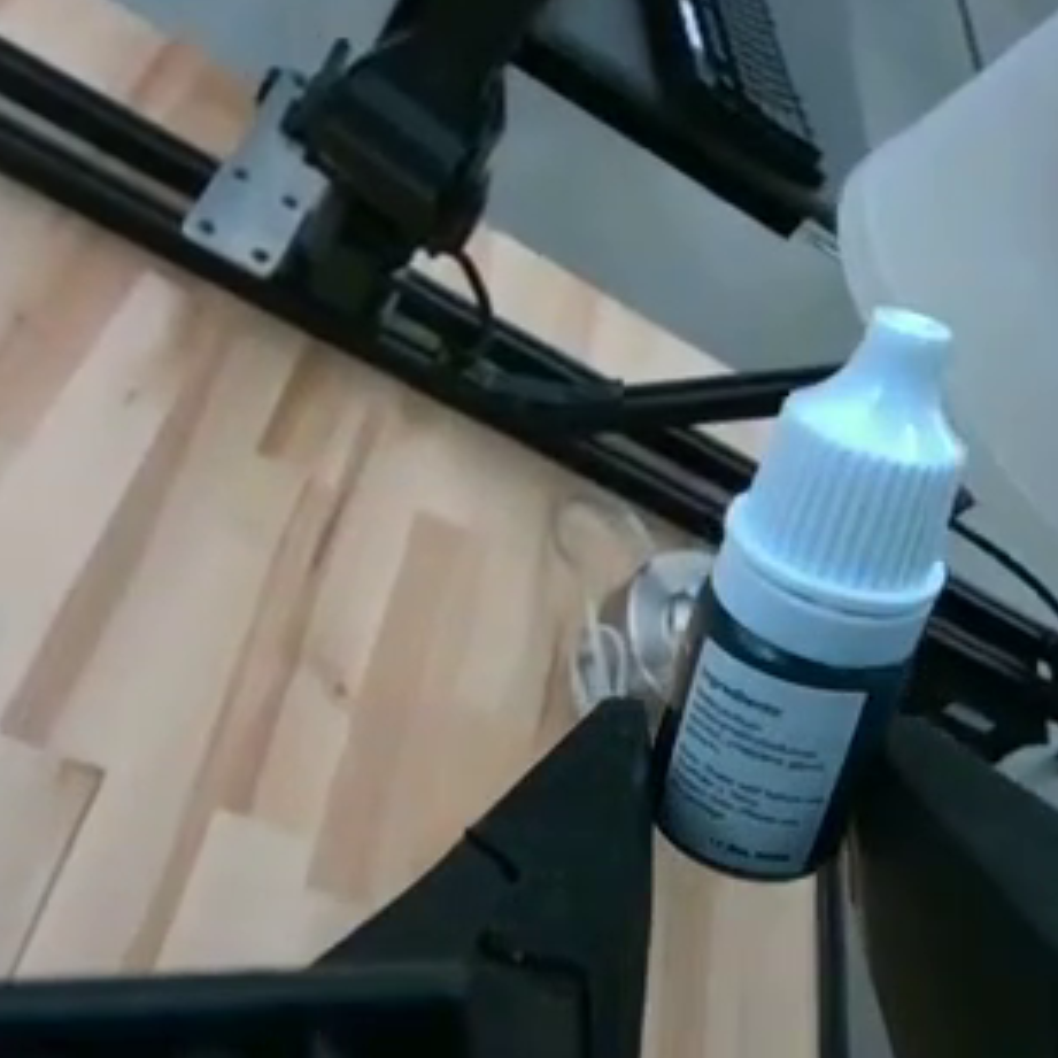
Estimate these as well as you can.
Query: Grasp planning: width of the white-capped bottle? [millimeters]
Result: 17 mm
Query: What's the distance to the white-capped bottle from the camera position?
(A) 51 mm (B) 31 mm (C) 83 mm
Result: (C) 83 mm
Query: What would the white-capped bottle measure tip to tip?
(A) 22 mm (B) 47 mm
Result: (B) 47 mm
